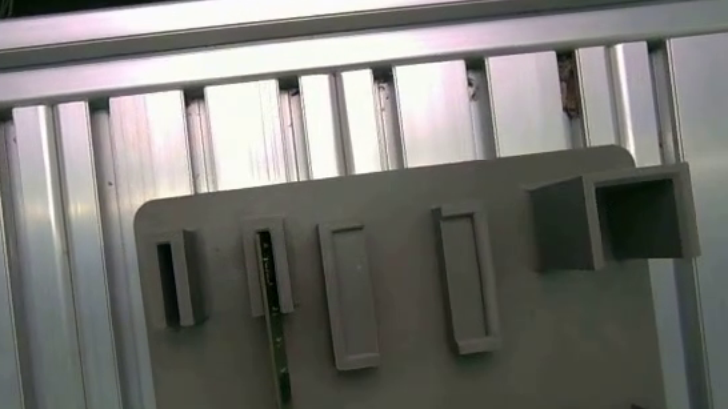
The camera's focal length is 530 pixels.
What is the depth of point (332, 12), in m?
0.220
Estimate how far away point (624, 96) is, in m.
0.223
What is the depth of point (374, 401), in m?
0.211
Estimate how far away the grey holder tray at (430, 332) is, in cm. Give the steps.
Real span ~ 20.5 cm
Opposite edges: (156, 394), (655, 333)
Span in the image = sqrt((655 - 156)**2 + (394 - 333)**2) = 503 px
Distance from the camera = focal length * real span / span in the image = 530 * 20.5 / 503 = 21.6 cm
